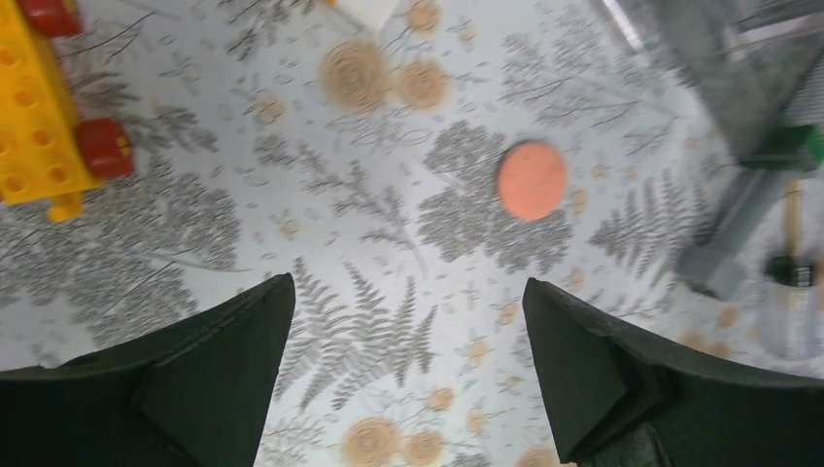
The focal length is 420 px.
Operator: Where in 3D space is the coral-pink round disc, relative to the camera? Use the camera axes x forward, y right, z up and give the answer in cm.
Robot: (28.1, 7.9, 3.9)
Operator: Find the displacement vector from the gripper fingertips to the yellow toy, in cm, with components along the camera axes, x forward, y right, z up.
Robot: (2.4, -15.5, 6.9)
